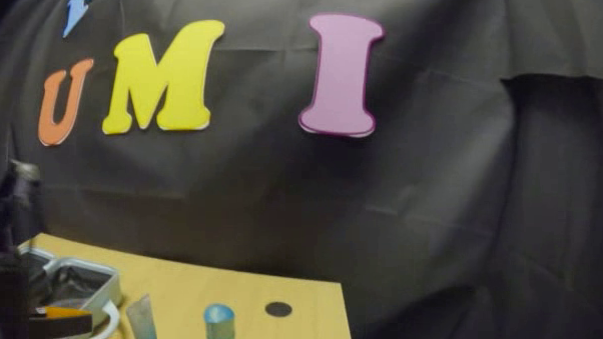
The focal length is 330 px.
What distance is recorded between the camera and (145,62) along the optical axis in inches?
29.78

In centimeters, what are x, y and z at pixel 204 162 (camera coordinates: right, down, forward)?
(-22.6, -2.9, 76.5)

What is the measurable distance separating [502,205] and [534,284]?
0.798 feet

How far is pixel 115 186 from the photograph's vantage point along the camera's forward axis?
2.584ft

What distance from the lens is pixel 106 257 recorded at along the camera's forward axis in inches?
30.47

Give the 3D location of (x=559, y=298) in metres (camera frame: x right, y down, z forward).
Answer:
(0.512, 0.238, 0.455)

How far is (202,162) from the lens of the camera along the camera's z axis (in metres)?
0.766

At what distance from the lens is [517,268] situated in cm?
60.3

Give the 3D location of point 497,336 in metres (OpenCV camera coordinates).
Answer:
(0.472, 0.409, 0.581)

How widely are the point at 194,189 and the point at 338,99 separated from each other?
1.335ft

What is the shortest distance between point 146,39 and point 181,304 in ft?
2.501

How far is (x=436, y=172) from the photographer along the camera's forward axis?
729 millimetres

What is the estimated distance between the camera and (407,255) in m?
0.754

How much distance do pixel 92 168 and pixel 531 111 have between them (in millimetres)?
1114

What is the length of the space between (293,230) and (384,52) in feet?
1.719

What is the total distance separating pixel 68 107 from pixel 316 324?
0.924m

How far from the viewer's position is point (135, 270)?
726 mm

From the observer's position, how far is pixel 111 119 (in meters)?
0.775
